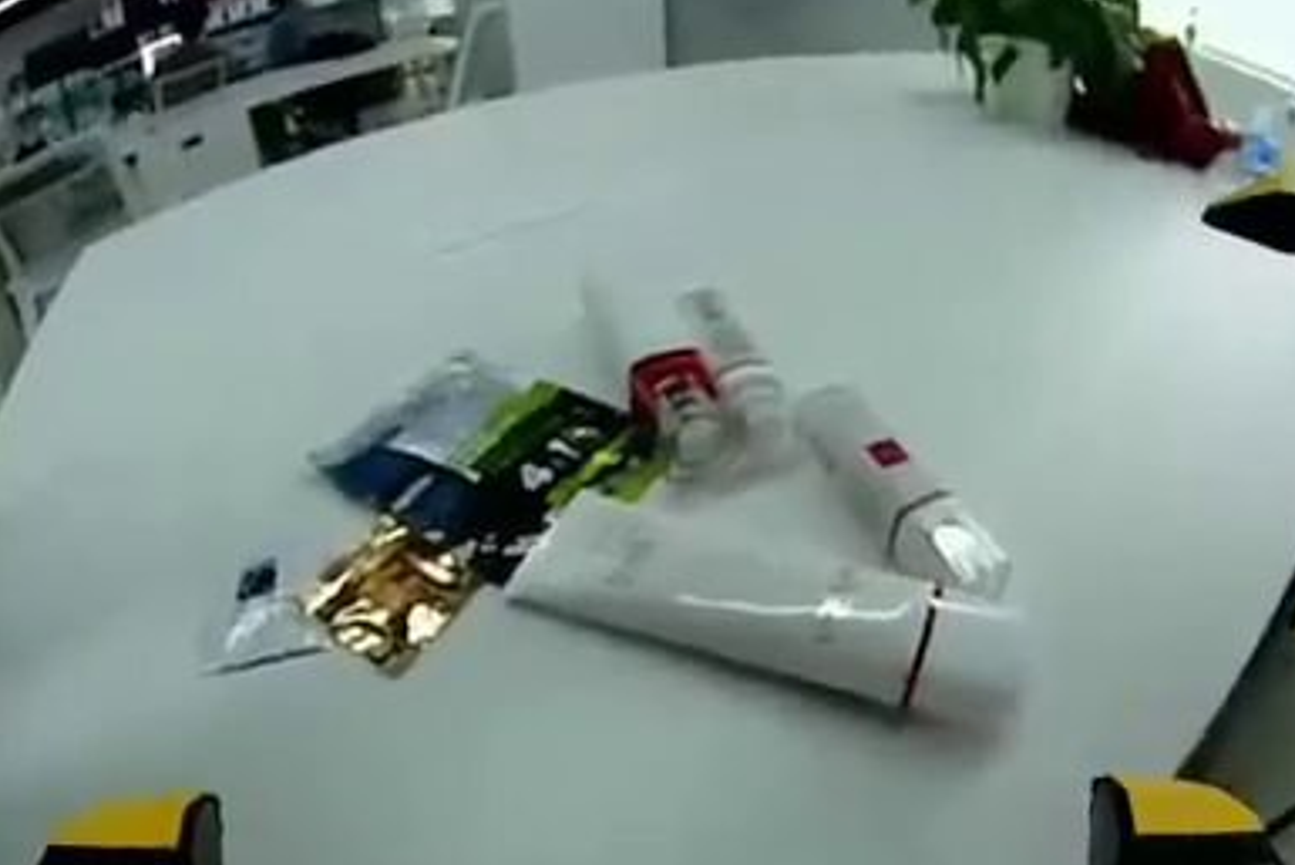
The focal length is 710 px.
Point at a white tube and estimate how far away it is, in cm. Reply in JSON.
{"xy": [876, 634], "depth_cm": 21.7}
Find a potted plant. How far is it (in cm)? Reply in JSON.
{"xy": [1037, 18], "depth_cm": 72.3}
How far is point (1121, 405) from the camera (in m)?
0.342
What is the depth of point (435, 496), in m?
0.320
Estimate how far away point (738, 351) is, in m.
0.347
